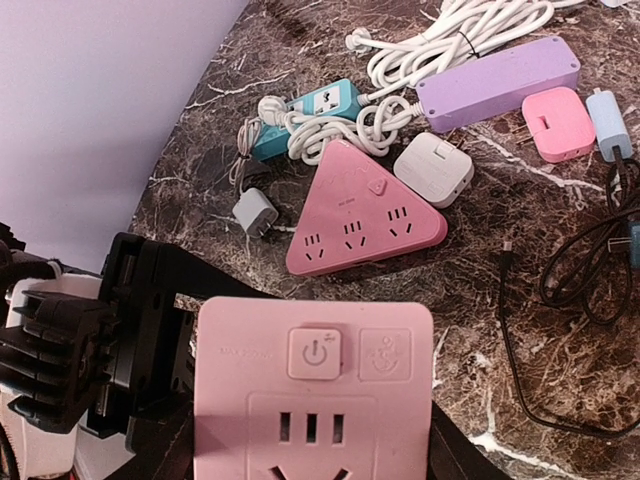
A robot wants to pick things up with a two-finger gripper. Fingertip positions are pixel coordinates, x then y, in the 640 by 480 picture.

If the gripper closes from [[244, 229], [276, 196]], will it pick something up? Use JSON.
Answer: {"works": true}

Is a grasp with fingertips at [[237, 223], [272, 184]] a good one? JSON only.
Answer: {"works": true}

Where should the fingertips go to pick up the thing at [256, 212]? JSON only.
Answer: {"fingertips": [[236, 227], [274, 182]]}

